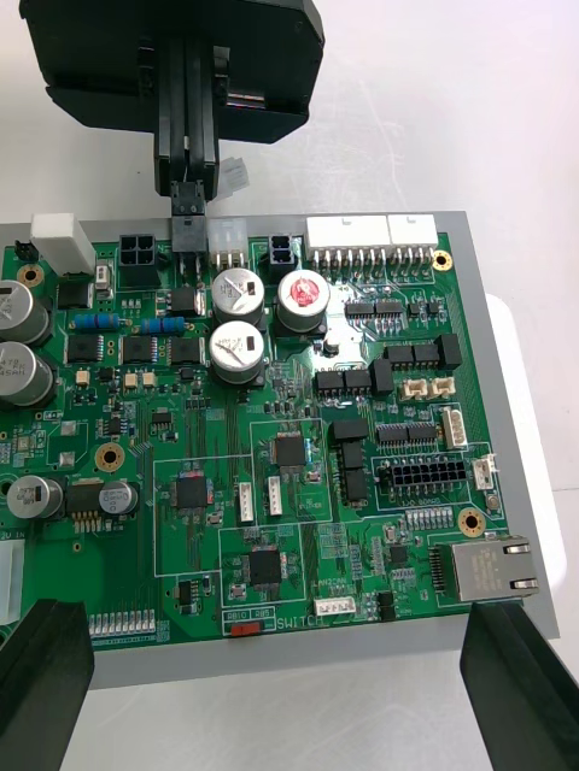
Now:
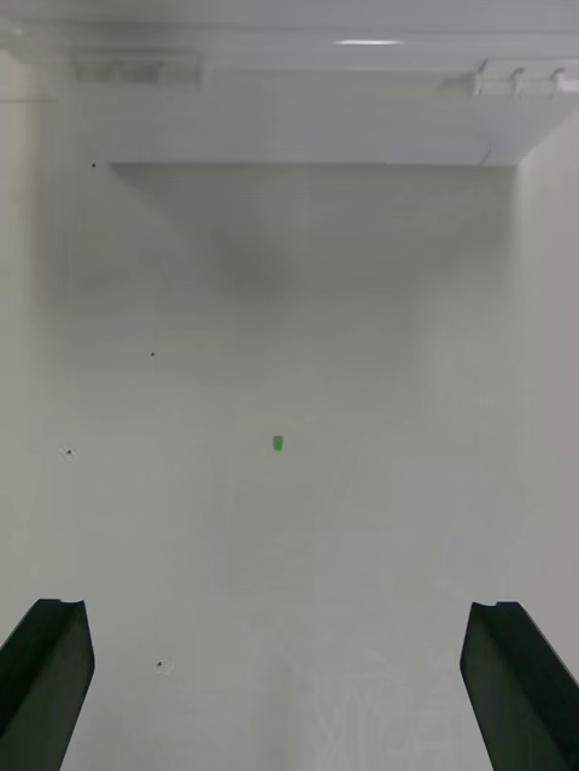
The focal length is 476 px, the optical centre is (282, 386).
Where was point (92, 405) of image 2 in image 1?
out of view
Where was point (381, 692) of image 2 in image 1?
out of view
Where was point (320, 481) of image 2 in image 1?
out of view
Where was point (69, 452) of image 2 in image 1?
out of view
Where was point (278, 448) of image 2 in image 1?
out of view
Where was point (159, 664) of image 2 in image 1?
out of view
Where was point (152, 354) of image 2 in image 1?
out of view
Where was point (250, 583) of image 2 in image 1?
out of view
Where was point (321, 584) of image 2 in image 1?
out of view
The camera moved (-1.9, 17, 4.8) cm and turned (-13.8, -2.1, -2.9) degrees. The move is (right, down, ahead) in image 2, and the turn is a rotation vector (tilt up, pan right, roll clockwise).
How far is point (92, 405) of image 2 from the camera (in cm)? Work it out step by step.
In image 1: out of view, so can't triangulate
Depth by eye ≈ 25.6 cm
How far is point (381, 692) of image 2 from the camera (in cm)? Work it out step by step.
In image 1: out of view, so can't triangulate
Depth by eye ≈ 25.6 cm
